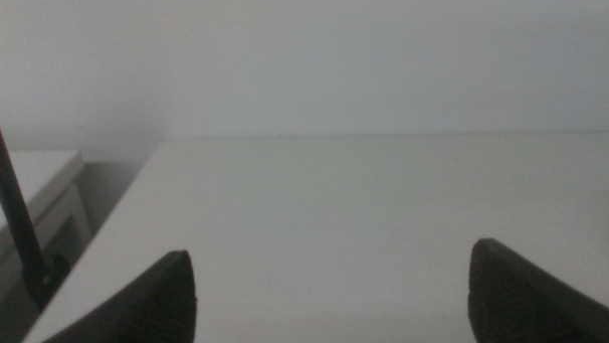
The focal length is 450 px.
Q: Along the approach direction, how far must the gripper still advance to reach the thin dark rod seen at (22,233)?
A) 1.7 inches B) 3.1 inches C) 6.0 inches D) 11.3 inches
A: D)
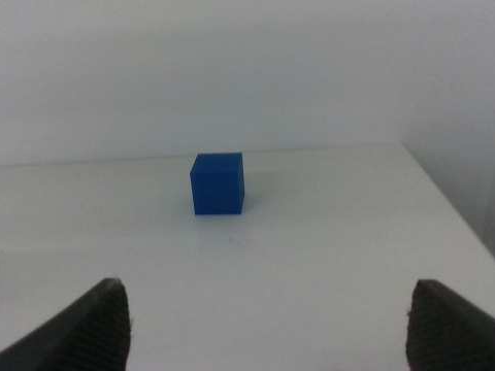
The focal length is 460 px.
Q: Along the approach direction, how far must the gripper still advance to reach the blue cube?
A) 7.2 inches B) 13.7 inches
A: B)
